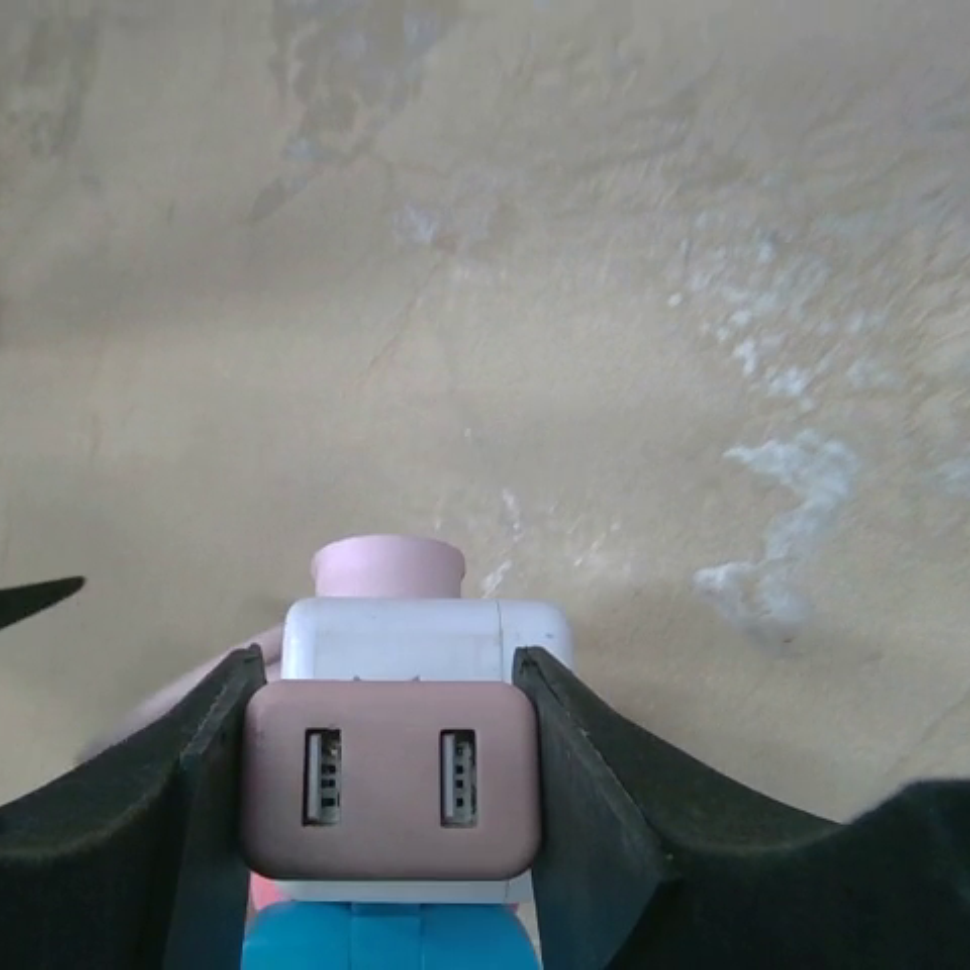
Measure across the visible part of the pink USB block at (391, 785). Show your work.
Real span ≈ 2.4 cm
Edges: (391, 682), (391, 878)
Span in pixels = 878 - 682 = 196 px
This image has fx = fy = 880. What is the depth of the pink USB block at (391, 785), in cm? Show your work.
Depth = focal length * real span / span in pixels = 880 * 2.4 / 196 = 10.8 cm
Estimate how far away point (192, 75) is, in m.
0.398
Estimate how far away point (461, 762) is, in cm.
11.3
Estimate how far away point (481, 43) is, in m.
0.308
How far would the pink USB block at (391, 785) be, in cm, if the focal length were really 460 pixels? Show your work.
Depth = focal length * real span / span in pixels = 460 * 2.4 / 196 = 5.6 cm
